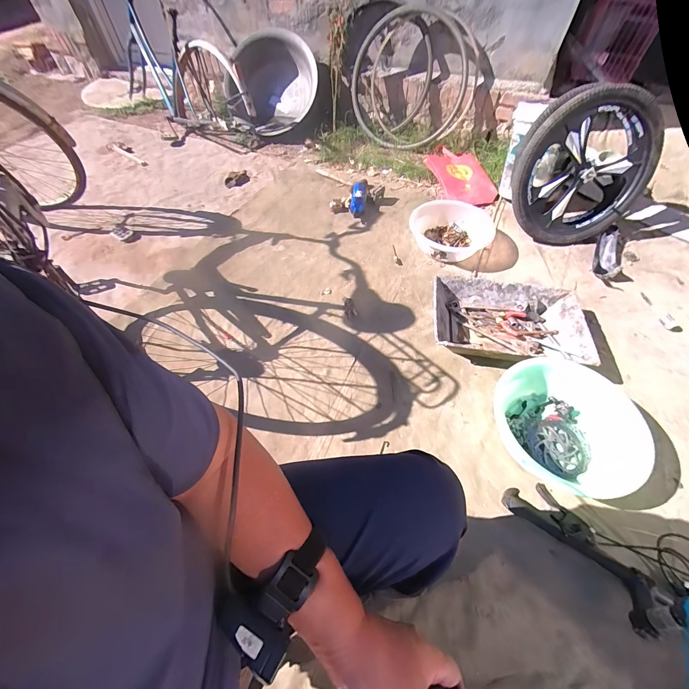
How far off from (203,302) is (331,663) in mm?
1132

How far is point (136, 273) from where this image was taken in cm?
123.1

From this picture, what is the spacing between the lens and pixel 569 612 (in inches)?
25.55

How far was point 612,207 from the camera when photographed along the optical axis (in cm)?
118.0

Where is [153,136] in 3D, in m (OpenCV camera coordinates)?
(-1.167, -1.270, 1.876)

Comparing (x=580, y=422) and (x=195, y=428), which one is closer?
(x=195, y=428)

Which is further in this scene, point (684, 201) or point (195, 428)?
point (684, 201)

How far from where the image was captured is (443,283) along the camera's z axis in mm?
1082

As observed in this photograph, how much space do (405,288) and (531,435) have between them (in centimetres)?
63.2

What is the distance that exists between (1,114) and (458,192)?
2386 mm

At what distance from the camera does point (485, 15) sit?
1275 millimetres

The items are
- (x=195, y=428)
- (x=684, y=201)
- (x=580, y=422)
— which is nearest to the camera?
(x=195, y=428)

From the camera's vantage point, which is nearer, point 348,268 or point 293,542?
point 293,542

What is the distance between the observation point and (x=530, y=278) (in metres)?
1.189

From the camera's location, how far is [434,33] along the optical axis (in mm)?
1325

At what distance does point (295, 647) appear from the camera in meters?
0.613

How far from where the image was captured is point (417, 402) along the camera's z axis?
3.034ft

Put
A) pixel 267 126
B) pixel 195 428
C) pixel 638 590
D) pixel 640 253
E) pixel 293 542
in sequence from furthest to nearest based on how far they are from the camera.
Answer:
pixel 267 126, pixel 640 253, pixel 638 590, pixel 293 542, pixel 195 428

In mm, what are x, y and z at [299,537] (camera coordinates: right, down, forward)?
(-42, 181, 288)

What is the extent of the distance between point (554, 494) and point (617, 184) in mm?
1183

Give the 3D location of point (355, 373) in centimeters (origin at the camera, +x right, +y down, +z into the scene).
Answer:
(3.5, 9.3, 98.6)

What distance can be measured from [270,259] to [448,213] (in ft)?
2.508

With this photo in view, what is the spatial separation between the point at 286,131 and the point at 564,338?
175.1cm
